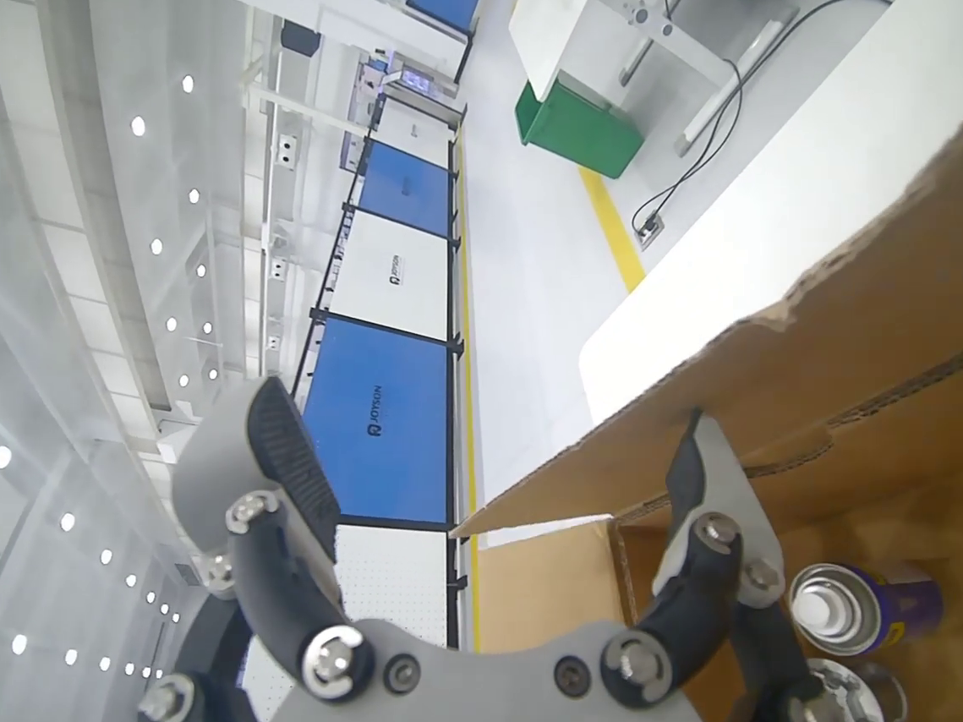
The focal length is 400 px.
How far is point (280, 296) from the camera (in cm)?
867.5
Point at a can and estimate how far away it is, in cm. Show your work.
Pixel: (850, 609)
Edges: (865, 568), (866, 651)
Apparent size = sqrt((866 - 865)^2 + (651 - 568)^2) = 83 px
Physical size: about 3.9 cm
Depth = focal length * physical size / apparent size = 400 * 3.9 / 83 = 18.8 cm
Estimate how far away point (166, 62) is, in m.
6.06
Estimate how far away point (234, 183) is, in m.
7.53
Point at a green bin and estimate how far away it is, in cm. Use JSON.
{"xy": [575, 122], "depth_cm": 152.0}
